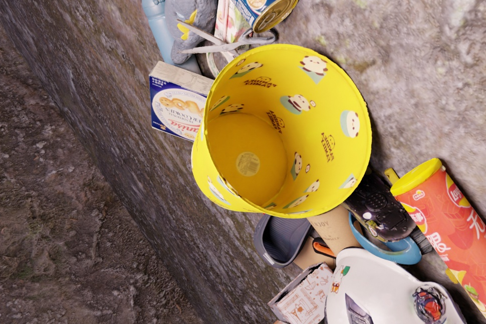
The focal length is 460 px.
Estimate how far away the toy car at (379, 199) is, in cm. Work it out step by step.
Edge pixels: (359, 183), (408, 236)
Real size across the line of sight ≈ 10.4 cm
Apparent size = √((408 - 359)² + (236 - 183)²) = 72 px
Depth = focal length · real size / apparent size = 460 · 10.4 / 72 = 66.4 cm
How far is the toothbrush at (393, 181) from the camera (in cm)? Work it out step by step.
Edge pixels: (436, 158), (453, 282)
Real size across the line of sight ≈ 17.9 cm
Apparent size = √((453 - 436)² + (282 - 158)²) = 125 px
Depth = focal length · real size / apparent size = 460 · 17.9 / 125 = 65.9 cm
